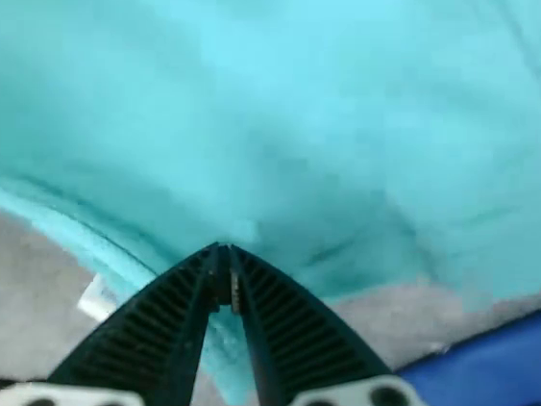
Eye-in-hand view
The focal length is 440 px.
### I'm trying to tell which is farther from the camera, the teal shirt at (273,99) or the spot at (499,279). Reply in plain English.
Between the teal shirt at (273,99) and the spot at (499,279), the greater distance from the camera belongs to the spot at (499,279).

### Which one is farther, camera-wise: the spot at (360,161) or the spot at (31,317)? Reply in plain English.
Comparing the spot at (360,161) with the spot at (31,317), the object at greater depth is the spot at (31,317).

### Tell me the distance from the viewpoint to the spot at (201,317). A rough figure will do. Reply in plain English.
The depth of the spot at (201,317) is 4 in.

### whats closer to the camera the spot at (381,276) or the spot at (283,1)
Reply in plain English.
Between the spot at (381,276) and the spot at (283,1), the one more in the foreground is the spot at (283,1).

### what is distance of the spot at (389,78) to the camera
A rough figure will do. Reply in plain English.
The depth of the spot at (389,78) is 5 in.

